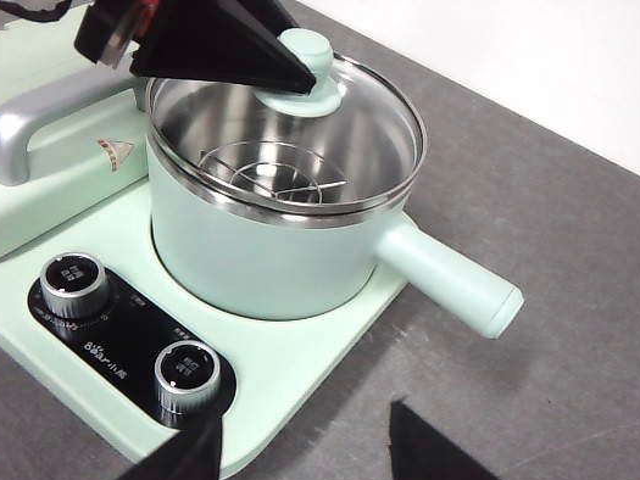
Operator: Someone facing the camera is told to glance toward the chrome handle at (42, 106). With 12 o'clock straight ahead, should they glance nearer 9 o'clock or 3 o'clock?
A. 9 o'clock
B. 3 o'clock
Robot: B
Operator: For the chrome handle to be kept by the crop, which half of the frame should be trimmed off, left or right?
A. left
B. right
Robot: B
